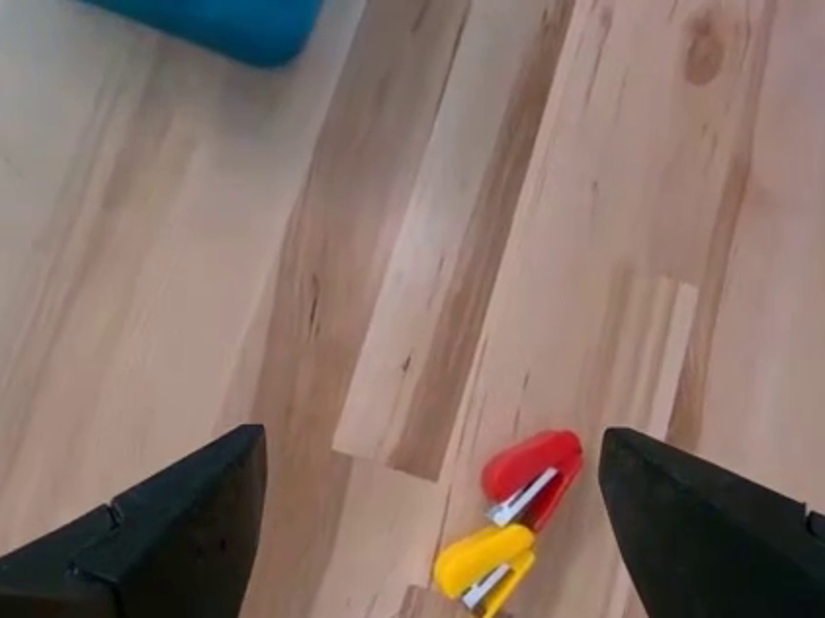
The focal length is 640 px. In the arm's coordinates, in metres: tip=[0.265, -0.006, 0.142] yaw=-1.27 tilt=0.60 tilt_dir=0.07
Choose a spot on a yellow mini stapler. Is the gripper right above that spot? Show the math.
Yellow mini stapler: at (481, 566)
Spot straight below the gripper: (352, 491)
Gap right in the picture ≈ 0.047 m
Gap up in the picture ≈ -0.028 m
Picture right, in the arm's axes = (cos(yaw), sin(yaw)) = (cos(-1.27), sin(-1.27)) = (0.296, -0.955)
Picture up, in the arm's axes = (-sin(yaw), cos(yaw)) = (0.955, 0.296)
Move = gap right * picture right + gap up * picture up = 0.047 * (0.296, -0.955) + (-0.028) * (0.955, 0.296) = (-0.013, -0.053) m
Goal = tip + move = (0.265, -0.006) + (-0.013, -0.053) = (0.252, -0.059) m
Length of the move = sqrt((-0.013)^2 + (-0.053)^2) = 0.055 m
Lined up (within 0.02 m)? 0.055 >= 0.02, so no
